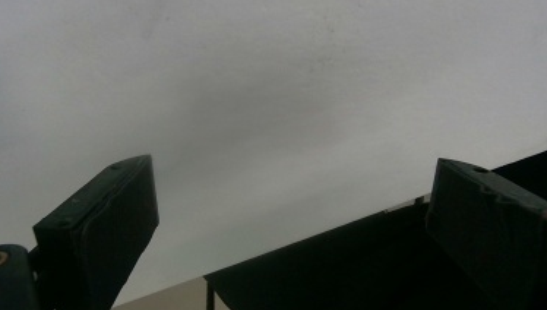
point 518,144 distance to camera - 6.1 inches
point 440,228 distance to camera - 3.5 inches
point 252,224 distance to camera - 6.2 inches
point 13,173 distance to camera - 5.3 inches
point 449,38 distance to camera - 5.3 inches
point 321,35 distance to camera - 5.0 inches
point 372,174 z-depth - 6.1 inches
